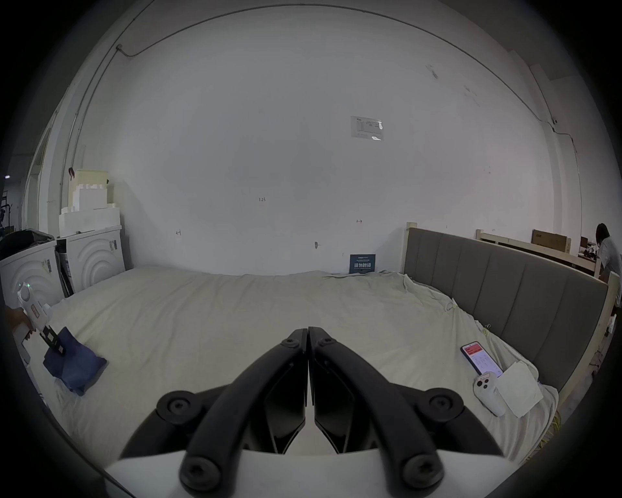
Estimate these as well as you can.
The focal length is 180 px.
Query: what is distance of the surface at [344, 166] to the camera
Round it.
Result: 42 inches
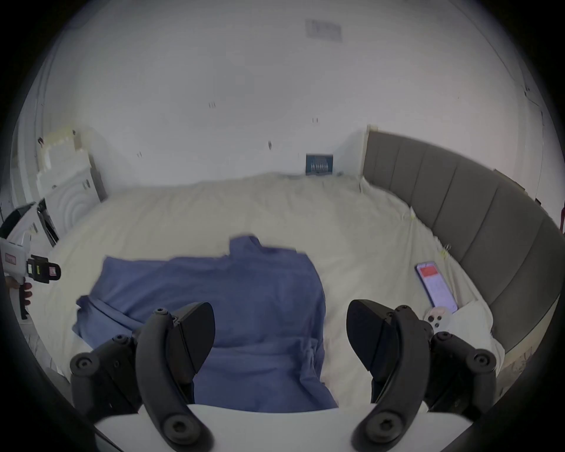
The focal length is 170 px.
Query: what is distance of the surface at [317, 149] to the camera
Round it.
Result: 38 inches
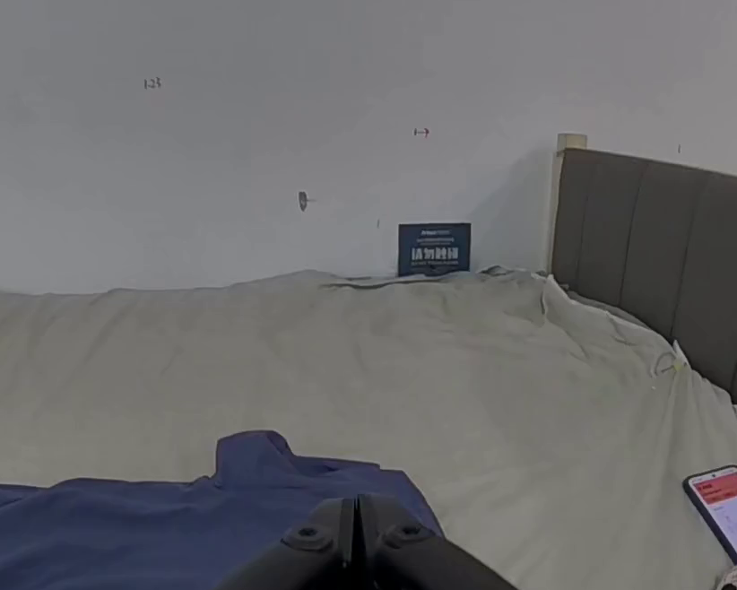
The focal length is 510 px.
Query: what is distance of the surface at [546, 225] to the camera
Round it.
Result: 48 inches
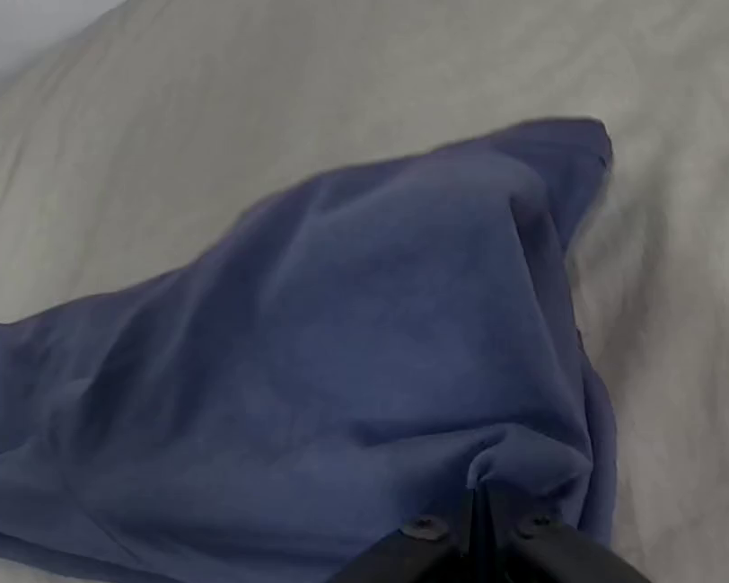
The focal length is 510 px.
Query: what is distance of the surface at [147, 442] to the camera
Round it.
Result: 8 inches
